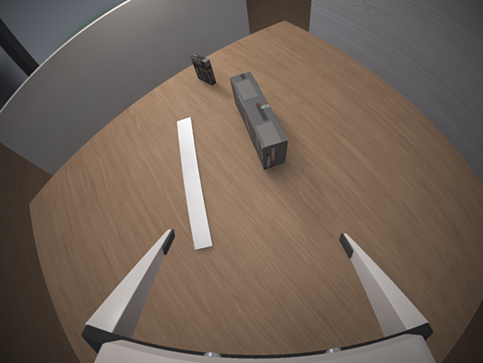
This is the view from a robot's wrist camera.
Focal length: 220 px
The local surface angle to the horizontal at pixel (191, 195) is 0 degrees.
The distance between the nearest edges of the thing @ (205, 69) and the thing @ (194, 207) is 4 in.
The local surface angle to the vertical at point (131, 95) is 0 degrees.
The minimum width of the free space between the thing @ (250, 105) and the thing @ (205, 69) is 3 in.
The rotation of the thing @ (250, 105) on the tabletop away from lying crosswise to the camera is 72 degrees.
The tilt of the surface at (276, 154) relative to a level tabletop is 90 degrees.
